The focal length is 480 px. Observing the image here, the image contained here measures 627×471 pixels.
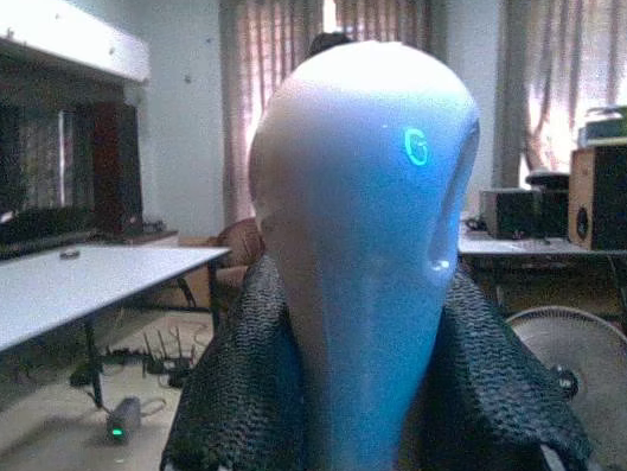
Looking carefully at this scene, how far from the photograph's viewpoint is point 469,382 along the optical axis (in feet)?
0.210

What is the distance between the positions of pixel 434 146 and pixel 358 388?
0.034 m

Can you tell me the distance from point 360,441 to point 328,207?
0.035m

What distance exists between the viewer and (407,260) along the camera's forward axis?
62mm

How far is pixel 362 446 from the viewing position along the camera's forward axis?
7.0 centimetres

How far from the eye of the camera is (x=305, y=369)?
0.223 feet

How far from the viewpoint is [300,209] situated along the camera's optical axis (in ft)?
0.202

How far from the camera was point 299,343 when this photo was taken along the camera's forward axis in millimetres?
68

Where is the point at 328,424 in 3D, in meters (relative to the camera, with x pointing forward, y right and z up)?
(0.069, 0.002, -0.027)

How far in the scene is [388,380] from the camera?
0.215 feet

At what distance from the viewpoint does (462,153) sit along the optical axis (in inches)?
2.65

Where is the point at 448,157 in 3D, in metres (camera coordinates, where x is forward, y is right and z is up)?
(0.064, 0.018, 0.010)

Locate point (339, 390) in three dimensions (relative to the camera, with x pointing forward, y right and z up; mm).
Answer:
(66, 4, -21)

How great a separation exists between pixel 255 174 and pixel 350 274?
0.021 meters

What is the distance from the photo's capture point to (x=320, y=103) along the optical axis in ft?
0.205
